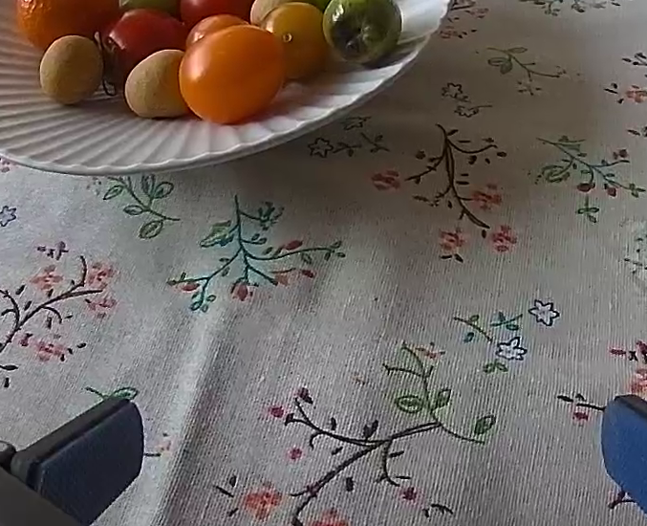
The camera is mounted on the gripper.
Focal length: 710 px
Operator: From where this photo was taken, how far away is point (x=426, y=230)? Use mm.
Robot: 232 millimetres
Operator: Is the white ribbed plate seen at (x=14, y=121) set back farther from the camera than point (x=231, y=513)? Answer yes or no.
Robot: yes
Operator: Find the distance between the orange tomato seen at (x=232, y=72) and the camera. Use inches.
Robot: 8.8 inches
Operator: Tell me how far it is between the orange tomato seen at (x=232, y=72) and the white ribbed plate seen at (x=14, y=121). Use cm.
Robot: 8.3 centimetres
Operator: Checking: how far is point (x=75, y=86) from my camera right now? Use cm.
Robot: 24.7 centimetres
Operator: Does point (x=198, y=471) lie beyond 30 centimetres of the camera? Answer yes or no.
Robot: no
